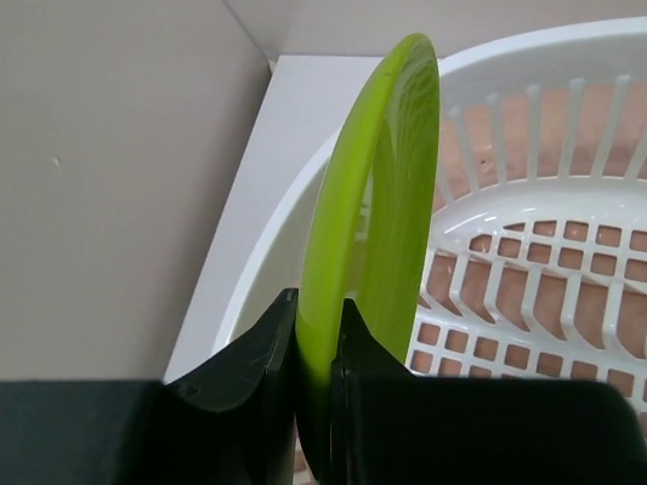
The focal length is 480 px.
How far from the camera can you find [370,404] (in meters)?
0.038

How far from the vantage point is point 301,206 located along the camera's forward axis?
0.865 ft

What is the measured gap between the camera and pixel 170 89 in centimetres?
43.5

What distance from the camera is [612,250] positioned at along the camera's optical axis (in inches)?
13.11

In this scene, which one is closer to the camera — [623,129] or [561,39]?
[561,39]

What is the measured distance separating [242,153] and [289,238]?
0.302 metres

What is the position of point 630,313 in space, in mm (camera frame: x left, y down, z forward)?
(-205, 47, 308)

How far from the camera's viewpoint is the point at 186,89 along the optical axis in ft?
1.479

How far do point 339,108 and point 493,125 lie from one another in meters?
0.214

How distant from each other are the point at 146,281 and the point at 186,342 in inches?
2.73

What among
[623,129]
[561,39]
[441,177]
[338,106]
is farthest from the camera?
[338,106]

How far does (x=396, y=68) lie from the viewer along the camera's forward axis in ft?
0.420

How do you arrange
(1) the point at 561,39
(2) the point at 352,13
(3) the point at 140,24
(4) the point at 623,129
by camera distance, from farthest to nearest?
(2) the point at 352,13 → (3) the point at 140,24 → (4) the point at 623,129 → (1) the point at 561,39

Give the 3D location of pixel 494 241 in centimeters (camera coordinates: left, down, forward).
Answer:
(-13.3, 0.0, 36.8)

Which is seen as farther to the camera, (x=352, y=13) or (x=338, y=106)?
(x=338, y=106)

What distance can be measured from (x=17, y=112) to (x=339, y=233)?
318 millimetres

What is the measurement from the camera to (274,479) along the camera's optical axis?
0.092 metres

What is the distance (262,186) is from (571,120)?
29.0cm

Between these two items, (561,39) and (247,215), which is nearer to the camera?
(561,39)

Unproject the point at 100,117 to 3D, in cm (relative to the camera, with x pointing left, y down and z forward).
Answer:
(17.4, -9.8, 37.7)

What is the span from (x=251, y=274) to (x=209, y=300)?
225mm

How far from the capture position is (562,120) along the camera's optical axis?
0.924ft

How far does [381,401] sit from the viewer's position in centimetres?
3.6
